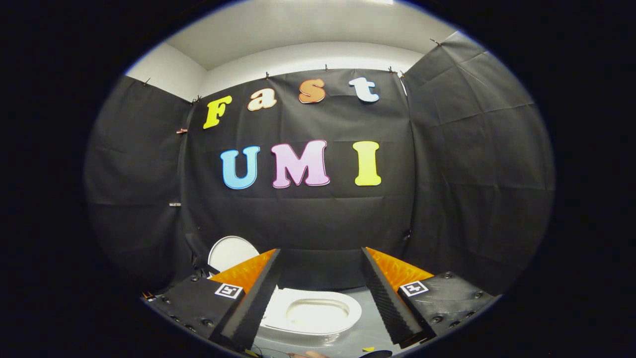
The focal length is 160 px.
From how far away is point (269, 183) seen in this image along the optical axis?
3.326 feet

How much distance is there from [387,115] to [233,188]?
121.8 cm

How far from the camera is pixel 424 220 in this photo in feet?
2.724

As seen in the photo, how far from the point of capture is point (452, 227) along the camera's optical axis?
0.614 metres

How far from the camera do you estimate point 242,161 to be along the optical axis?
104.2 centimetres

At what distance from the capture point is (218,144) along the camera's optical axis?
1.068 m

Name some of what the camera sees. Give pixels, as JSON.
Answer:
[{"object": "black cloth wall", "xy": [472, 174]}, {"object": "small square black-and-white coded marker", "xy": [228, 291]}, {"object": "grey floor", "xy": [367, 338]}]

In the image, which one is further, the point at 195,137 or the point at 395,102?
the point at 195,137

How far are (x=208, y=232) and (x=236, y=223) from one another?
0.341 meters

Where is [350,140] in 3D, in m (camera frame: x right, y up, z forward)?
(0.172, 0.321, 0.976)

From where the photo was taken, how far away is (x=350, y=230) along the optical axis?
3.126 ft

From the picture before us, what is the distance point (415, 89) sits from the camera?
791 millimetres

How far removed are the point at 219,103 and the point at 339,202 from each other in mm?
1456

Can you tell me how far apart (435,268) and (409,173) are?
0.708m

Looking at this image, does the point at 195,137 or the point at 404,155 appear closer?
the point at 404,155

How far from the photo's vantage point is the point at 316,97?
1025mm

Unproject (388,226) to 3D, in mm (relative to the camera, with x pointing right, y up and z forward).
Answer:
(414, -298, 937)
